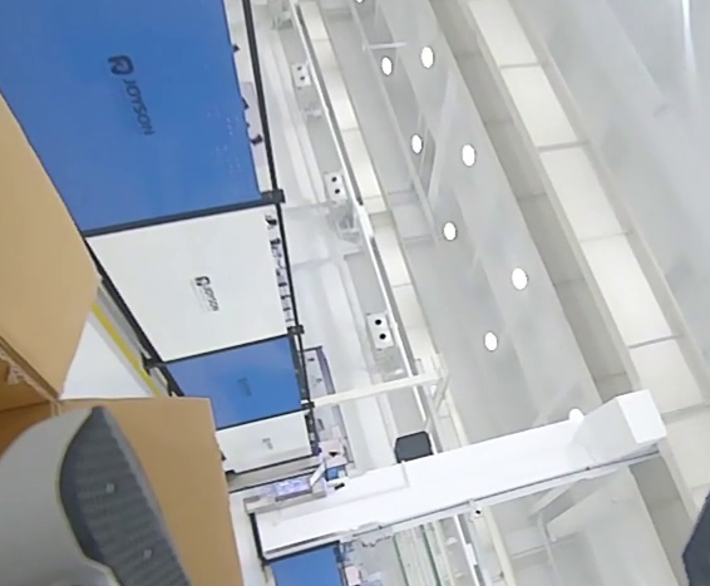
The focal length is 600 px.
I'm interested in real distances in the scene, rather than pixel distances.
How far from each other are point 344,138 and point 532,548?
5.485m

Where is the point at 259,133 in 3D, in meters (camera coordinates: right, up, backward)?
(-0.441, 0.731, -3.069)

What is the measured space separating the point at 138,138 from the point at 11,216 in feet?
8.613

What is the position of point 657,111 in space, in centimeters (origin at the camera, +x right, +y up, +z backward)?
(237.8, 143.8, -486.0)

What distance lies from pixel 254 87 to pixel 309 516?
13.585 ft

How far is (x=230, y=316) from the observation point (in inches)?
164.73

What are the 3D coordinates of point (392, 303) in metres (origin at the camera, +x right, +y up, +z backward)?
(0.447, -0.117, -7.225)

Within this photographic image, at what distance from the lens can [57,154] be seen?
287.5cm

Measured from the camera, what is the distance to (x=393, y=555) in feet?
22.617

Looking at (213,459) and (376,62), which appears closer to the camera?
(213,459)

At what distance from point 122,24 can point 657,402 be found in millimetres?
4117

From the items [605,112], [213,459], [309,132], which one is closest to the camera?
[213,459]

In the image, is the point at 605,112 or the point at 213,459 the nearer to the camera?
the point at 213,459

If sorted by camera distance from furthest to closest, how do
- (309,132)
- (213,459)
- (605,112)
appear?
(309,132) → (605,112) → (213,459)

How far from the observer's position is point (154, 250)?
351.5cm

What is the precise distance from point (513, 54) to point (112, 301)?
4.323 m

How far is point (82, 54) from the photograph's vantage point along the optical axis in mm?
2544

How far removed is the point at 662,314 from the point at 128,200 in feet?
12.945

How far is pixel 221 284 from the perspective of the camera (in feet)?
12.714

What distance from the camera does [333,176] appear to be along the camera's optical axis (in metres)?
7.630

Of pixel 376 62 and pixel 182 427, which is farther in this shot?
pixel 376 62

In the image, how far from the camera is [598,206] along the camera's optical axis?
5230 mm

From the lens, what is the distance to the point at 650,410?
4.526 metres
